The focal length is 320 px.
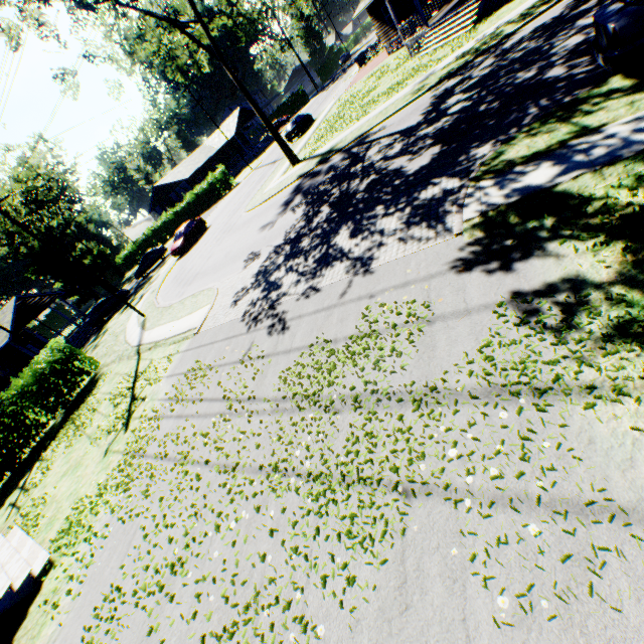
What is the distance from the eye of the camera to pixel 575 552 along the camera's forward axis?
2711mm

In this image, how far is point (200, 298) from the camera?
15.3 m

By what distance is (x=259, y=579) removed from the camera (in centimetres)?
430

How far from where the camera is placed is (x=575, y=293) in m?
4.20

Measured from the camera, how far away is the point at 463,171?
26.2 feet

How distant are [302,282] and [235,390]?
3.67 meters

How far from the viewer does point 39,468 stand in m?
13.7

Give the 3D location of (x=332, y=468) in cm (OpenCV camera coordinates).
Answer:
(15, 215, 472)

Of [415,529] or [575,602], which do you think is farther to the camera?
[415,529]

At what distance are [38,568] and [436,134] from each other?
16473 mm

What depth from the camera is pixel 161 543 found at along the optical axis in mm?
5926

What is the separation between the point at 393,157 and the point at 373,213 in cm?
376

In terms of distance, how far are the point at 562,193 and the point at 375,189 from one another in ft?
20.7

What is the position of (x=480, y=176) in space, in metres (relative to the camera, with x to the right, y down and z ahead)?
(3.56, -3.26, 7.23)

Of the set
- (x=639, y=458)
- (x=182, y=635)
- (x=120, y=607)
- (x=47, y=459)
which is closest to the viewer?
(x=639, y=458)

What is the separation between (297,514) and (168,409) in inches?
258

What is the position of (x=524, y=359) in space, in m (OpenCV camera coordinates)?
(2.54, 0.47, 4.04)

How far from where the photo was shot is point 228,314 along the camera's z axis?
38.4 feet

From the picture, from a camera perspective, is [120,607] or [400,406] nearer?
[400,406]

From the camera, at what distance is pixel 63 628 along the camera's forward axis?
605 centimetres

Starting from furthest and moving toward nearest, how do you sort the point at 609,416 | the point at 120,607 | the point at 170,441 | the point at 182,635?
the point at 170,441 → the point at 120,607 → the point at 182,635 → the point at 609,416

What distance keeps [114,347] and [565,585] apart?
76.9 ft

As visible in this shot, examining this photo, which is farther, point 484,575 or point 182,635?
point 182,635
